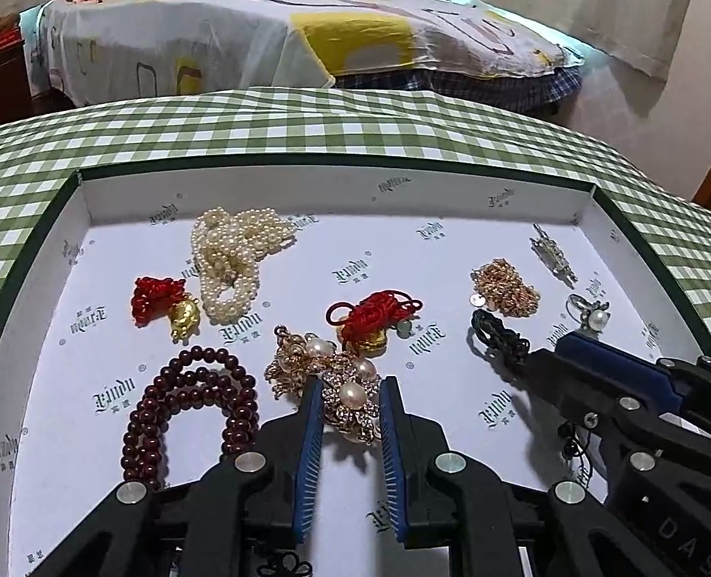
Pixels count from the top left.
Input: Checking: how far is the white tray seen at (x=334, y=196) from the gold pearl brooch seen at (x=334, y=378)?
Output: 0.113 meters.
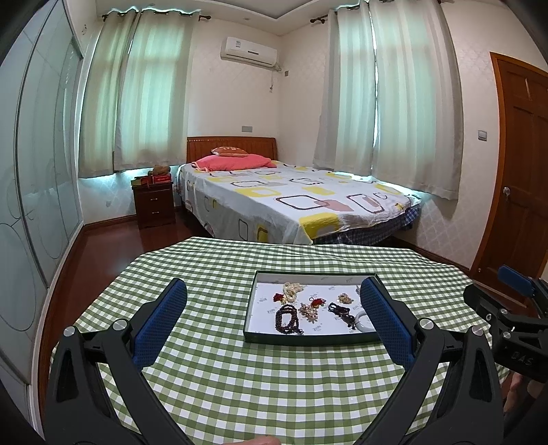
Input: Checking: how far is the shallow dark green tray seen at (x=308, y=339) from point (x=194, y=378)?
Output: 0.215 meters.
